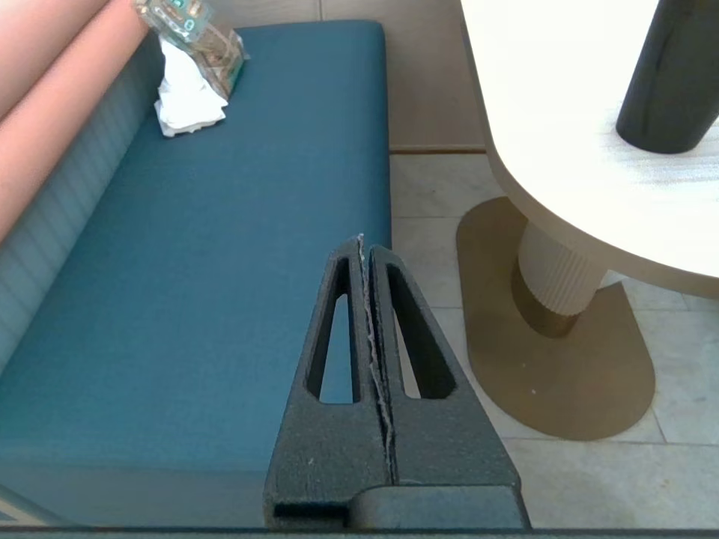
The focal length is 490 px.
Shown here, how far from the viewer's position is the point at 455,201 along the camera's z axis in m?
1.48

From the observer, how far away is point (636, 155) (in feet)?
1.35

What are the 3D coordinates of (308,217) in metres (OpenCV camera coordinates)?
(-0.087, -0.087, 0.812)

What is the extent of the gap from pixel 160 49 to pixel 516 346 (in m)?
1.05

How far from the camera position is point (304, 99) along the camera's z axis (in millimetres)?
1074

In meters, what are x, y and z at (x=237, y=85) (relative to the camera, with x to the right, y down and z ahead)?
(-0.289, -0.433, 1.130)

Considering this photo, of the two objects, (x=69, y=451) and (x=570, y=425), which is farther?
(x=570, y=425)

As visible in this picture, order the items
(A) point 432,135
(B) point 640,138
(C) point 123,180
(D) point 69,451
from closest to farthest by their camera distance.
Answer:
(B) point 640,138, (D) point 69,451, (C) point 123,180, (A) point 432,135

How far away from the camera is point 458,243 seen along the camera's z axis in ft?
4.41

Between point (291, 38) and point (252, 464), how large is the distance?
1125 mm

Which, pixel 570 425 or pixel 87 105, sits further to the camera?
pixel 570 425

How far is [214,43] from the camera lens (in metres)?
1.06

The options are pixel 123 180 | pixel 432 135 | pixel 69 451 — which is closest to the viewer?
pixel 69 451

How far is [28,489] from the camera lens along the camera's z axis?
25.49 inches

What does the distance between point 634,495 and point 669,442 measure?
143 mm

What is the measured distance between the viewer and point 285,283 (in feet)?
2.35

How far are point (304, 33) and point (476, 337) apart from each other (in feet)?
3.00

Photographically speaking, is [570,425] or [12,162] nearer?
[12,162]

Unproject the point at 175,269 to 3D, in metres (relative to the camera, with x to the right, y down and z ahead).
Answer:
(-0.287, 0.001, 0.738)

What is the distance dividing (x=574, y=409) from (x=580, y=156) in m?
0.76

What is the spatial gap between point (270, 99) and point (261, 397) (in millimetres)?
731

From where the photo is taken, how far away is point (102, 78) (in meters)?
0.79

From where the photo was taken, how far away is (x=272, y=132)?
39.01 inches
